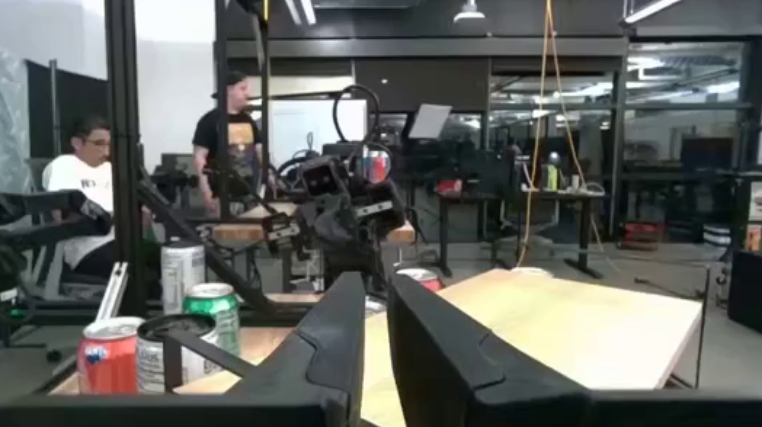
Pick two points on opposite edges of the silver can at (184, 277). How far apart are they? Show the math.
Real size ~ 5.6 cm
Edge pixels: (162, 277), (204, 277)
Apparent size = 204 - 162 = 42 px
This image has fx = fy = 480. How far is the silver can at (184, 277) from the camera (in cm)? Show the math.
Distance = focal length * real size / apparent size = 480 * 5.6 / 42 = 64.0 cm
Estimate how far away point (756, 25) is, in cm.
398.2
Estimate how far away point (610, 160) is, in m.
4.291
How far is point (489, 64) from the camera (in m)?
4.191
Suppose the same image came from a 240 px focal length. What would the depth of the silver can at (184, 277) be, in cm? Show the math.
Distance = focal length * real size / apparent size = 240 * 5.6 / 42 = 32.0 cm
